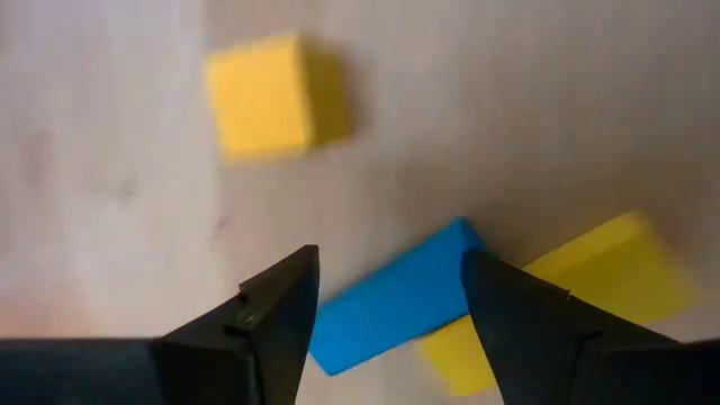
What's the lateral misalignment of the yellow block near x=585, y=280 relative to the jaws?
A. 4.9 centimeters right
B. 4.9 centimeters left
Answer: A. 4.9 centimeters right
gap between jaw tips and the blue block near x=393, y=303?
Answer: 1.4 centimeters
